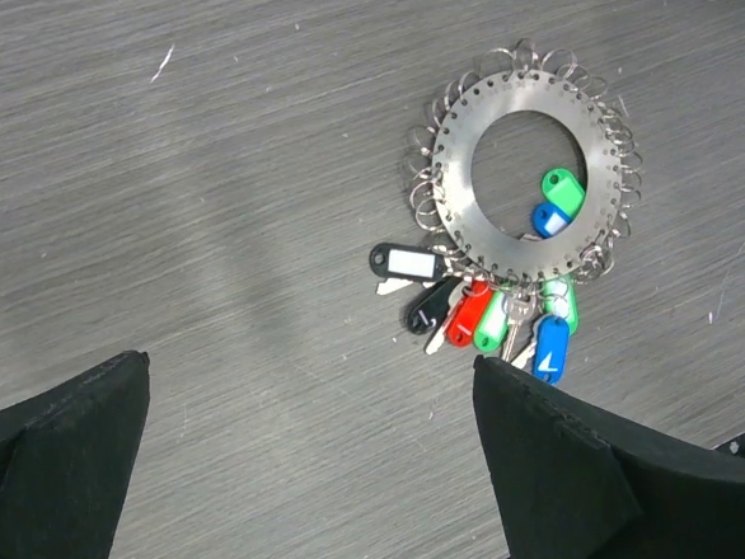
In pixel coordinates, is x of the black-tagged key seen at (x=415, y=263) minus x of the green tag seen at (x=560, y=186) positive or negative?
Negative.
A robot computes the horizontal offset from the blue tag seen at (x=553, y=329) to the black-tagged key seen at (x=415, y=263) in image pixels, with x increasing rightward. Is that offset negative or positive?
Negative.
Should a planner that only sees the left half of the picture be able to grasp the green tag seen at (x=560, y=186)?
No.
